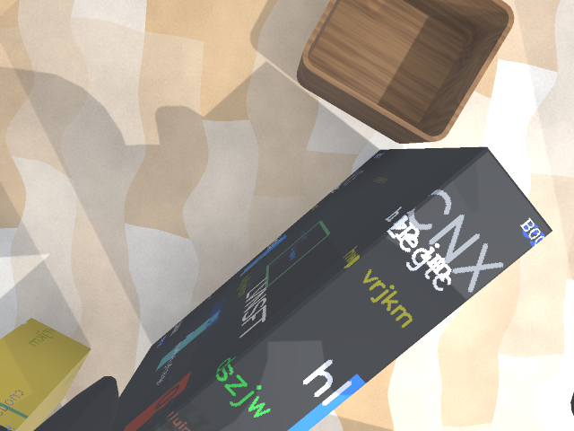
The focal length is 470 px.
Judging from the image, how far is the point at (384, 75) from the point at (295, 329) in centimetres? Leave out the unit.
14.9

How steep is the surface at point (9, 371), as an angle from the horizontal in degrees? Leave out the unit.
90

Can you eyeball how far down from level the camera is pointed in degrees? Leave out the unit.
82

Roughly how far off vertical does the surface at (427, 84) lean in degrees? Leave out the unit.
90

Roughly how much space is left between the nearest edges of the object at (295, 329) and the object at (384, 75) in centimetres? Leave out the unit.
0.7

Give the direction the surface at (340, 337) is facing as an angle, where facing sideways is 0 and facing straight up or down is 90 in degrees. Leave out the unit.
90

